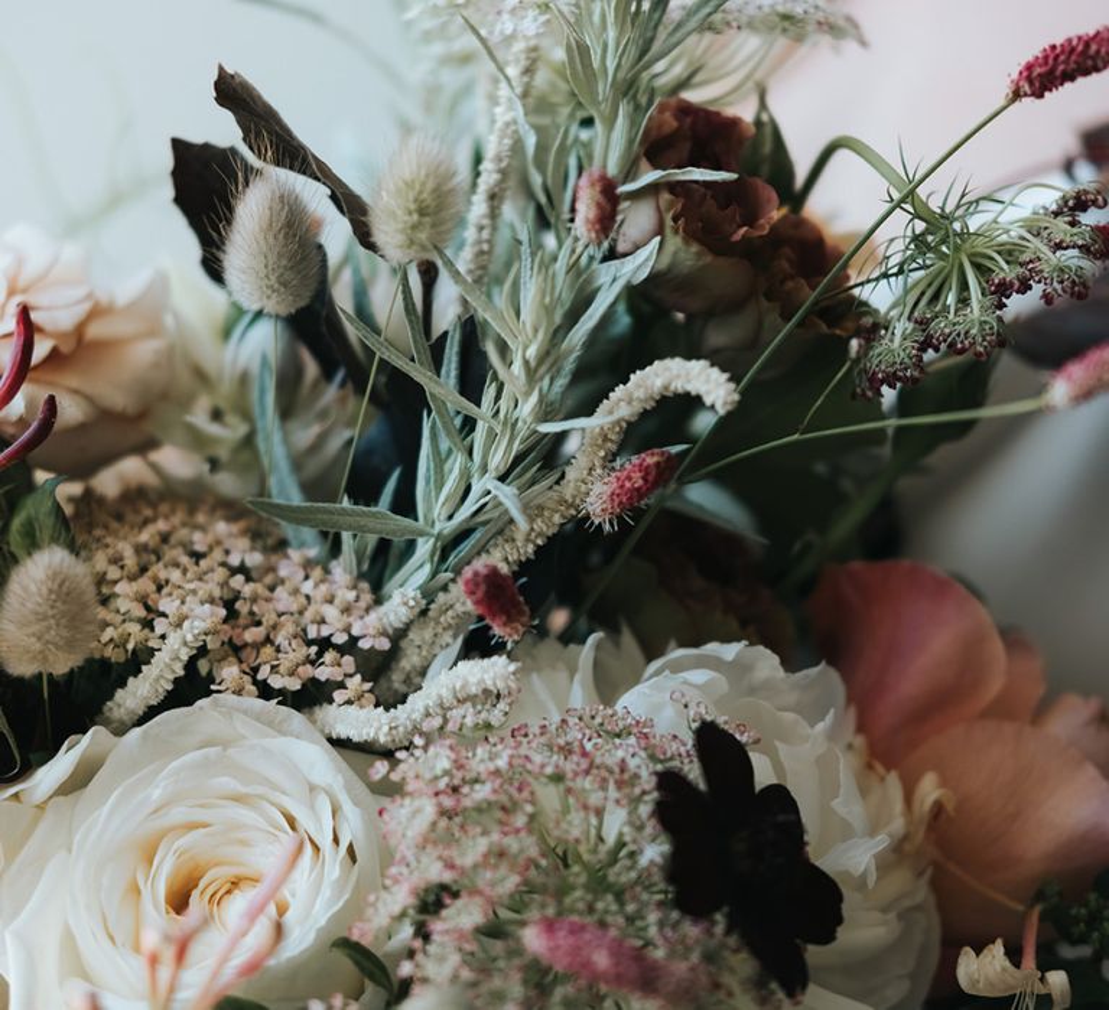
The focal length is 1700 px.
**Question:** Report the longest visible dimension of the chocolate cosmos flower at 748,859. In meters, please.
**Answer:** 0.049 metres

**Question:** I'm curious how wide the pink petal at 907,651 is. In meters, please.
**Answer:** 0.049 metres

**Question:** How much jaw opening does the green stem at 776,347 require (meters)?
**Answer:** 0.002 metres

**Question:** What's the spatial distance between the green stem at 776,347 and the chocolate cosmos flower at 748,859 (meters)?
**Answer:** 0.102 metres

**Question:** Depth of the chocolate cosmos flower at 748,859 from the viewer (meters)?
**Answer:** 0.299 metres

**Question:** please estimate depth for the pink petal at 907,651
In meters, please.
**Answer:** 0.422 metres

